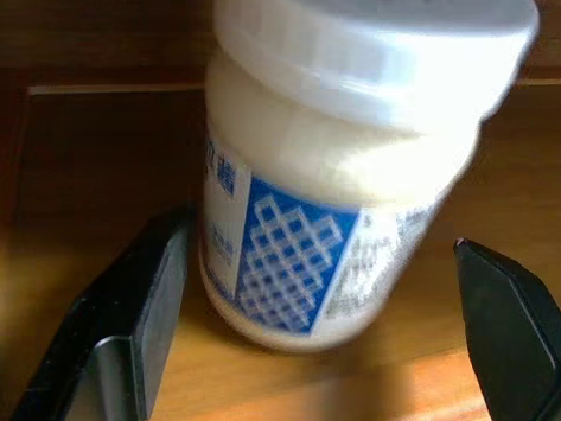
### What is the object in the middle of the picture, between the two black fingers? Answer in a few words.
A white bottle with a lid

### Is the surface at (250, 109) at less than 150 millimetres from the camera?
yes

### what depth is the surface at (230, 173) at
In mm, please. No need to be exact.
approx. 92 millimetres

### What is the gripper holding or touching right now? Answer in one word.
Nothing

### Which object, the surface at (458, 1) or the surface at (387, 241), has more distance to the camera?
the surface at (387, 241)

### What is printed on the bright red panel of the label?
The label's panel is blue rather than red, and it has a pale criss-cross pattern on it.

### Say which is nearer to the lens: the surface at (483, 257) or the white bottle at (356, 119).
the white bottle at (356, 119)

